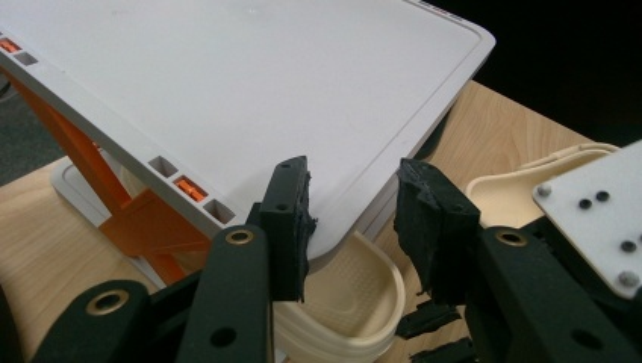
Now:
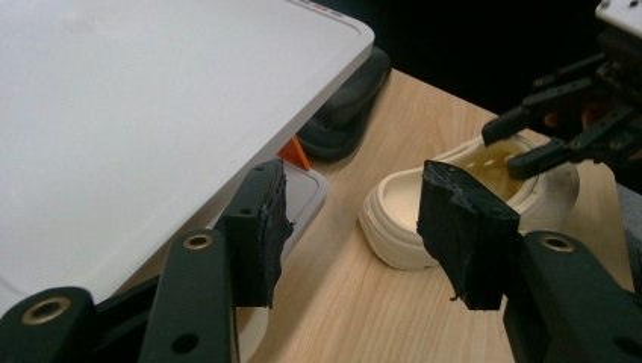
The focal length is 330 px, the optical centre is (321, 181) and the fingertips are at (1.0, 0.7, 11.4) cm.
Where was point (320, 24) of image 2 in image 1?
[441, 27]
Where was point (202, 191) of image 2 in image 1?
[384, 165]
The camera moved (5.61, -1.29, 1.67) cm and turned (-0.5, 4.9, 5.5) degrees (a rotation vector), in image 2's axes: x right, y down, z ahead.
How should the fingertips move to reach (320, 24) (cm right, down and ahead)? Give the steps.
In image 1: (441, 27)
Lens distortion: small
With the camera's turn undone = (441, 27) rotated by (0.5, -4.9, -5.5) degrees = (395, 18)
Disparity in x = 395 - 320 = 75 px
Pixels from centre = 395 - 321 = 74 px
Depth = (focal length * move right - pixels from centre * move ahead) / disparity = (330 * 5.61 - 74 * 1.67) / 75 = (1851.3 - 123.58) / 75 = 1727.72 / 75 = 23.0 cm
Right of the camera = (x - centre x) * depth / focal length = (320 - 321) * 23.0 / 330 = -0.1 cm
Down from the camera = (y - centre y) * depth / focal length = (24 - 181) * 23.0 / 330 = -10.9 cm
From the fingertips = (right, down, depth) - fingertips = (-0.1, -10.9, 23.0) - (1.0, 0.7, 11.4) = (-1.1, -11.6, 11.6) cm
Between the fingers? no
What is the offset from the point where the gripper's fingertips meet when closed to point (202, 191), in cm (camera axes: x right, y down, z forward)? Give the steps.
In image 1: (384, 165)
Lens distortion: small
With the camera's turn undone = (384, 165) rotated by (0.5, -4.9, -5.5) degrees = (353, 158)
Disparity in x = 353 - 202 = 151 px
Pixels from centre = 353 - 321 = 32 px
Depth = (focal length * move right - pixels from centre * move ahead) / disparity = (330 * 5.61 - 32 * 1.67) / 151 = (1851.3 - 53.44) / 151 = 1797.86 / 151 = 11.9 cm
Right of the camera = (x - centre x) * depth / focal length = (202 - 321) * 11.9 / 330 = -4.3 cm
Down from the camera = (y - centre y) * depth / focal length = (191 - 181) * 11.9 / 330 = 0.4 cm
From the fingertips = (right, down, depth) - fingertips = (-4.3, 0.4, 11.9) - (1.0, 0.7, 11.4) = (-5.3, -0.3, 0.5) cm
Between the fingers? no
